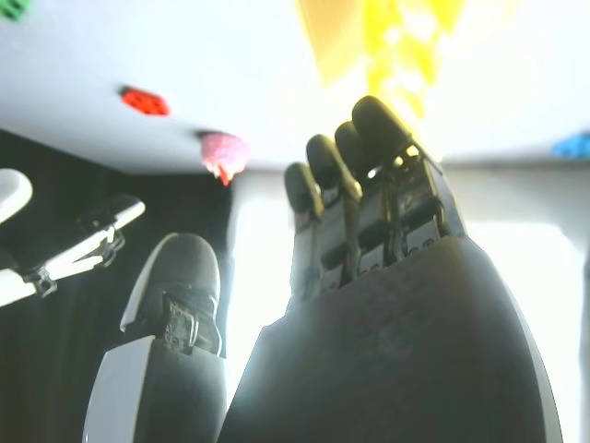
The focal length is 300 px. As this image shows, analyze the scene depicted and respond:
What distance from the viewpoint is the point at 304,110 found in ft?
1.020

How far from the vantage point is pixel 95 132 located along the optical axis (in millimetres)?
438

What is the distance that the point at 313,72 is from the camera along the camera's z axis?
0.248 metres

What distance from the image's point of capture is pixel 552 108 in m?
0.269

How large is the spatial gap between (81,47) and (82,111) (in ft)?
0.516

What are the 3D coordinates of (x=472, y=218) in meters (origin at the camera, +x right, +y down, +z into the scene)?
(0.227, -0.017, 0.426)

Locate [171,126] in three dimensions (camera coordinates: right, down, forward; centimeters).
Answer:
(-18.5, -13.4, 39.0)

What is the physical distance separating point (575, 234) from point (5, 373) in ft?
3.095

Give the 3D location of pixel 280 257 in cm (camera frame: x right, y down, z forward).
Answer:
(-5.7, 4.9, 53.4)

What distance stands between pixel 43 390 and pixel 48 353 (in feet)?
0.235

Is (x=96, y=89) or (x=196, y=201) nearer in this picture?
(x=96, y=89)

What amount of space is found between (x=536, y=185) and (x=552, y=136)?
11.2cm

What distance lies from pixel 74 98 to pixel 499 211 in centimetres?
55.3

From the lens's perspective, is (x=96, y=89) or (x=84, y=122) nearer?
(x=96, y=89)

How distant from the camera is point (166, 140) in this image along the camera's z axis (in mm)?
440

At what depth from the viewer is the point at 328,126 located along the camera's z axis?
1.122 ft

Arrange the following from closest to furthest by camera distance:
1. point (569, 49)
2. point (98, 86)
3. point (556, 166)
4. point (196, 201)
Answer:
point (569, 49) → point (98, 86) → point (556, 166) → point (196, 201)

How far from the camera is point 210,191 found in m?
0.604

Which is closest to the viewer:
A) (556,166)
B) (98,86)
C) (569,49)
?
(569,49)

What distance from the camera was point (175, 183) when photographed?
0.616 m

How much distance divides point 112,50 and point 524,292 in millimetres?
532

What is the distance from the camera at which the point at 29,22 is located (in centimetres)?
21.9

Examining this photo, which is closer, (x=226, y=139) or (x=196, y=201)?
(x=226, y=139)
